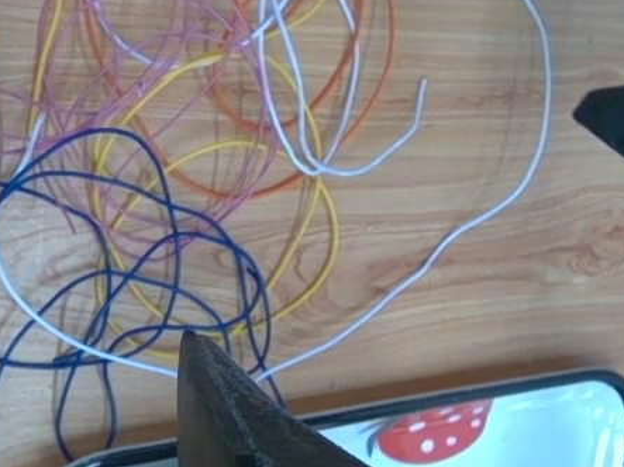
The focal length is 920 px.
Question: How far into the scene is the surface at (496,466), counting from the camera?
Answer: 0.498 m

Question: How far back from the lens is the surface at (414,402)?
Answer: 0.440 m

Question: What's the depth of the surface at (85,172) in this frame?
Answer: 0.327 m

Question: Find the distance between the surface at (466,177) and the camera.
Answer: 0.455 m

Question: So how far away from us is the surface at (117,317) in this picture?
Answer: 0.357 m

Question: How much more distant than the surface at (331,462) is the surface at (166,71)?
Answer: 0.257 m

